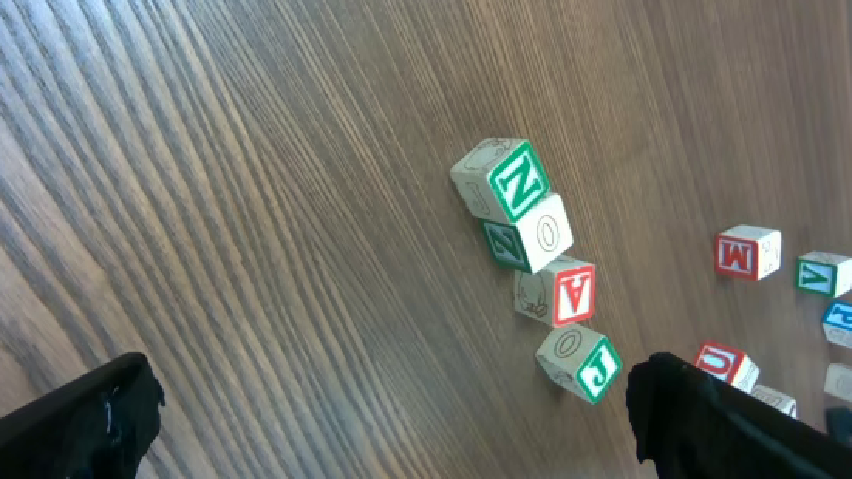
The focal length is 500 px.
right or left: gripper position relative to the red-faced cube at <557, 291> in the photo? left
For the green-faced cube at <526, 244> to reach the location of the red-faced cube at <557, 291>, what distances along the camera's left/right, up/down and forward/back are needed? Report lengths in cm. right: 1.9 cm; down: 2.5 cm; forward: 1.5 cm
